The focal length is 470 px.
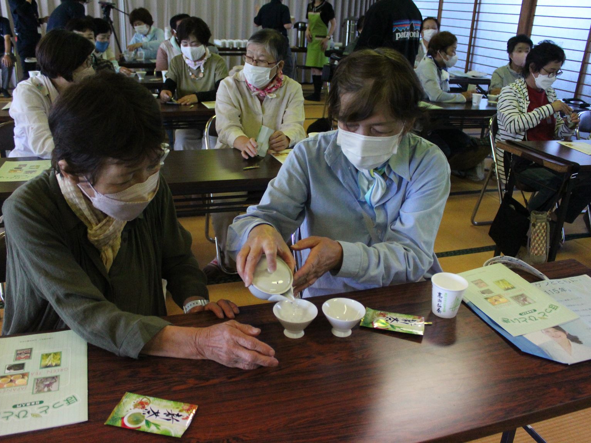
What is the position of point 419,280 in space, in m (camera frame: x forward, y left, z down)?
(1.32, -0.34, 0.17)

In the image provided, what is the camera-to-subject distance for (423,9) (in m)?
8.98

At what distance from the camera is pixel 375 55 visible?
46.4 inches

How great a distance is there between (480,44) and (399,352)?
794 cm

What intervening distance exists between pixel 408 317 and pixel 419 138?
0.55 metres

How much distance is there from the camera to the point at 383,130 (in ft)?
3.99

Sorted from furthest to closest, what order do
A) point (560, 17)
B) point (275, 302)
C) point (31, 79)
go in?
point (560, 17)
point (31, 79)
point (275, 302)

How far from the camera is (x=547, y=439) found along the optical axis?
5.60 ft

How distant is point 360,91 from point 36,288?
87 centimetres

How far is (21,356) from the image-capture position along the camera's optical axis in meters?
0.92

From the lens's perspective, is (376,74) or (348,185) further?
(348,185)

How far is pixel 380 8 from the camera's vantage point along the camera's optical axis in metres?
3.35

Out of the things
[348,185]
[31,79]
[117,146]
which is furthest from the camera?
[31,79]

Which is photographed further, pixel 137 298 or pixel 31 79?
pixel 31 79

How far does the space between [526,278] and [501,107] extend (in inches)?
97.5

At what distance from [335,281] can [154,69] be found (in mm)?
4639

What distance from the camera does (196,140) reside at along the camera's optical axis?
3.87 metres

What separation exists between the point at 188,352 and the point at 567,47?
6703 millimetres

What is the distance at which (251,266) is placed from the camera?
1.06 metres

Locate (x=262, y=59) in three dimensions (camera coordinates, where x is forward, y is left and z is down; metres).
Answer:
(2.60, 0.18, -0.89)

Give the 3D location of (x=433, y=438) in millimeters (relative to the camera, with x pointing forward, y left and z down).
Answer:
(766, -223, 352)

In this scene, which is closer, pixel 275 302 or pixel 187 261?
pixel 275 302

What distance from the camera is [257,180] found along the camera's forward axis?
2090 millimetres
